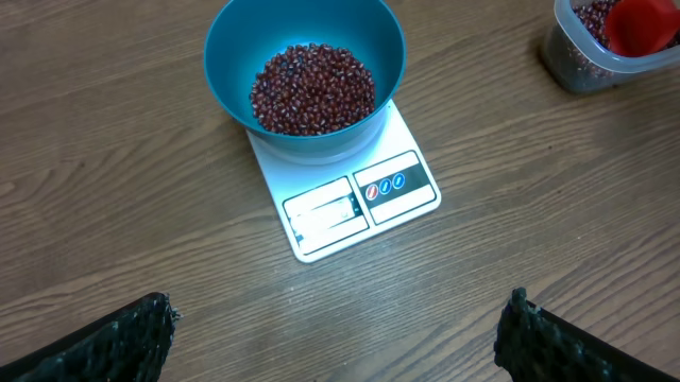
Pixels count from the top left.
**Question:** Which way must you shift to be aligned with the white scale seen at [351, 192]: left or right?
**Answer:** Right

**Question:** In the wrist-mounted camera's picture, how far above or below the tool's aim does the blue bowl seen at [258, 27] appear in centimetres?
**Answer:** Up by 6.9 centimetres

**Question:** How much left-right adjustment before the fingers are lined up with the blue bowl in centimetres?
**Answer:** Left by 7.8 centimetres

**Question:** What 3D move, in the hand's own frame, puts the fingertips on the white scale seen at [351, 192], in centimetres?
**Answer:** Right by 1.0 centimetres; down by 7.4 centimetres; forward by 22.6 centimetres

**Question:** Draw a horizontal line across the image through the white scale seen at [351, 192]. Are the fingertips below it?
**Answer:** Yes

